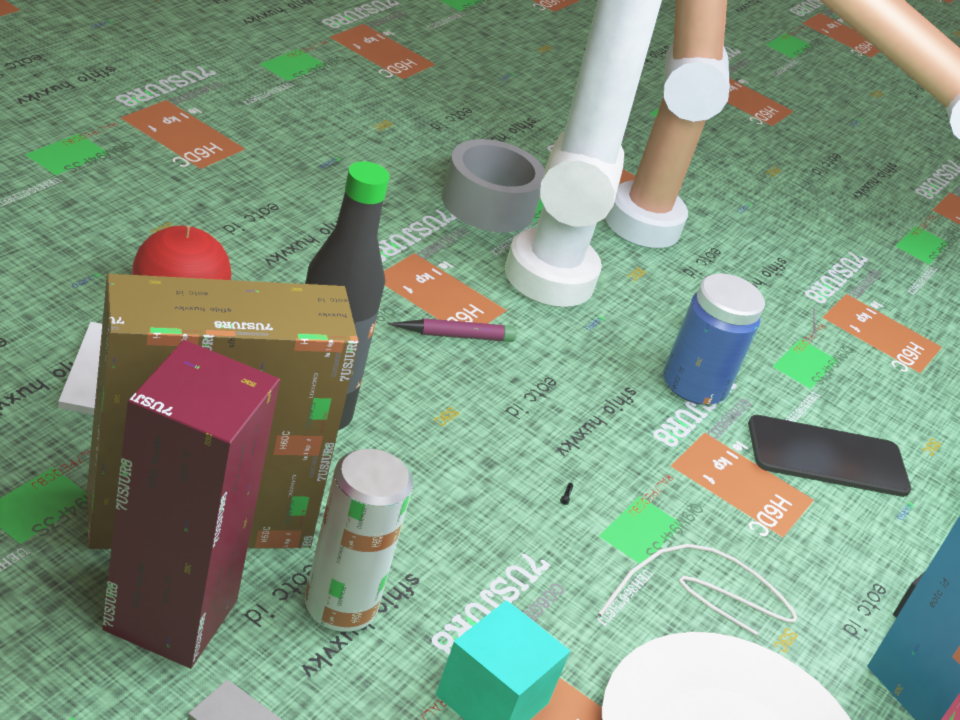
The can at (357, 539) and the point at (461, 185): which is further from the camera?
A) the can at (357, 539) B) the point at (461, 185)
B
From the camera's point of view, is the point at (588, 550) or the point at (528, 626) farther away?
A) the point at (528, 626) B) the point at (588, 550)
B
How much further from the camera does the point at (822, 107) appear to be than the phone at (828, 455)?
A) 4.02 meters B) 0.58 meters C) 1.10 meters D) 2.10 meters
B
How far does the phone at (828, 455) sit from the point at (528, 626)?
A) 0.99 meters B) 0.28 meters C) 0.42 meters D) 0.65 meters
C
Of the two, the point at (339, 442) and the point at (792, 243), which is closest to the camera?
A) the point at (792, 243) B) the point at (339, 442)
B
